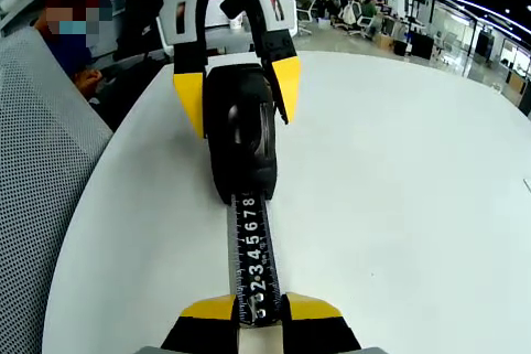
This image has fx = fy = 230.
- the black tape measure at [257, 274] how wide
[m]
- The width across the black tape measure at [257, 274] works out to 0.021 metres.
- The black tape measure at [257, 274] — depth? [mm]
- From the lens, the black tape measure at [257, 274] is about 120 millimetres away.
